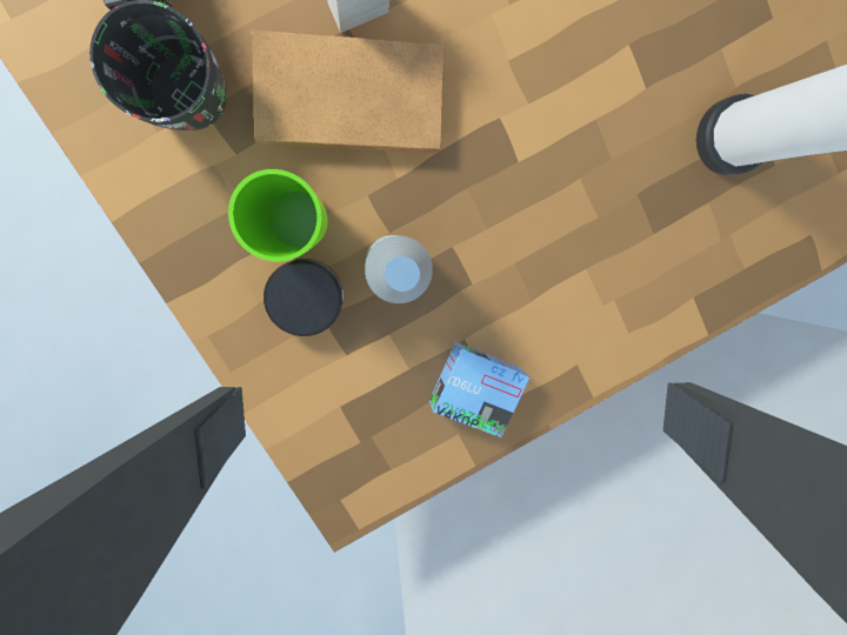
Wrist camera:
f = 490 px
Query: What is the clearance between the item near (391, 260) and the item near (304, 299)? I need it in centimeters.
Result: 3.2 centimeters
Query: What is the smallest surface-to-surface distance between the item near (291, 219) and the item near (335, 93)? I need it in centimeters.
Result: 4.4 centimeters
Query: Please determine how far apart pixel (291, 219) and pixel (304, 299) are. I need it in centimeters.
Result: 9.3 centimeters
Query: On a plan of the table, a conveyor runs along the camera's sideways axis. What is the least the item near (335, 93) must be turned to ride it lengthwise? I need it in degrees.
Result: 2°
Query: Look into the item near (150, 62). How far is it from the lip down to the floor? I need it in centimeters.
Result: 9.2 centimeters
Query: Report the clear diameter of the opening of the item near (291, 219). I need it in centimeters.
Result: 7.0 centimeters
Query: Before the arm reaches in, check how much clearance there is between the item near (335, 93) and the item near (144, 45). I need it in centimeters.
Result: 2.7 centimeters
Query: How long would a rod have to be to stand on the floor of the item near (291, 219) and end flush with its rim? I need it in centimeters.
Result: 13.1 centimeters
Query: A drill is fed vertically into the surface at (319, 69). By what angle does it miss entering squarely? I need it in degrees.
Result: 0°
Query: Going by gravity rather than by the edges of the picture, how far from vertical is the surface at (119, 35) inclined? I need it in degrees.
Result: 3°
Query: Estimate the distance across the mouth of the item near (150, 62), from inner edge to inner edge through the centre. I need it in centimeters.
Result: 9.3 centimeters
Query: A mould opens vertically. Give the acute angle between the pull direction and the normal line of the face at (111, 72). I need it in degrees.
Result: 87°
